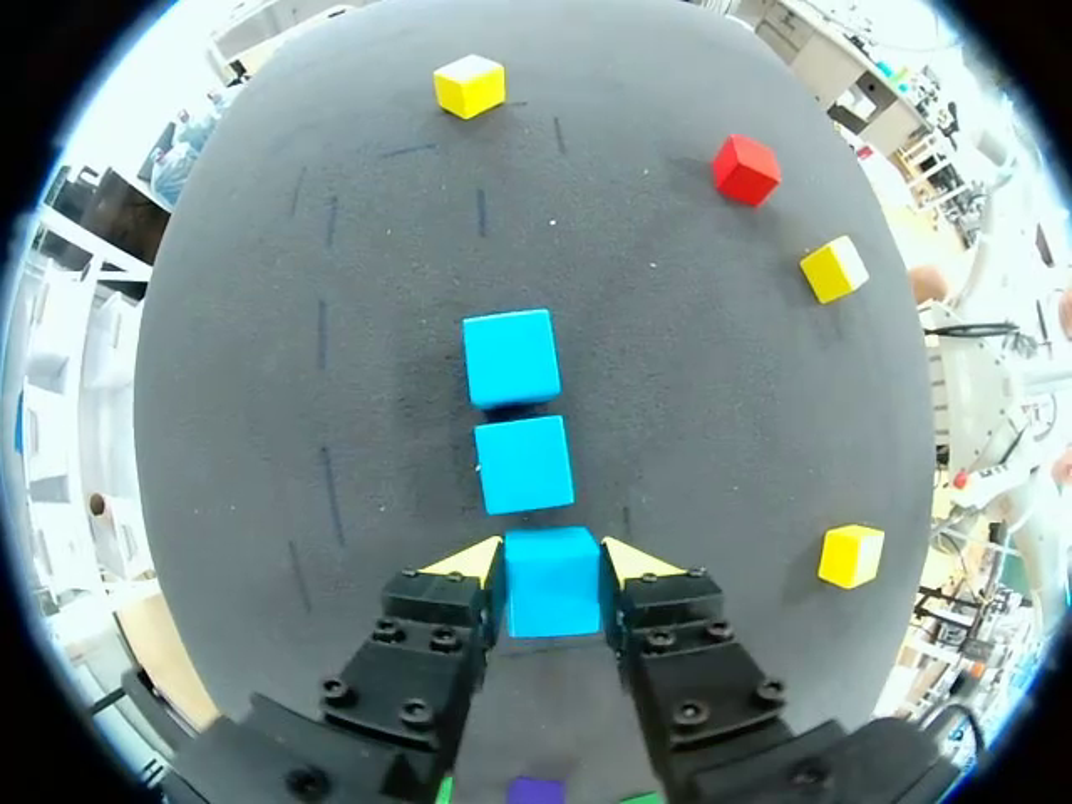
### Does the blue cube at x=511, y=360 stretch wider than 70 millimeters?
no

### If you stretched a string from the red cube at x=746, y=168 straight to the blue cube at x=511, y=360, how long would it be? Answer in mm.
167

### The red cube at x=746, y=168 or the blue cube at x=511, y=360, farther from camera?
red cube

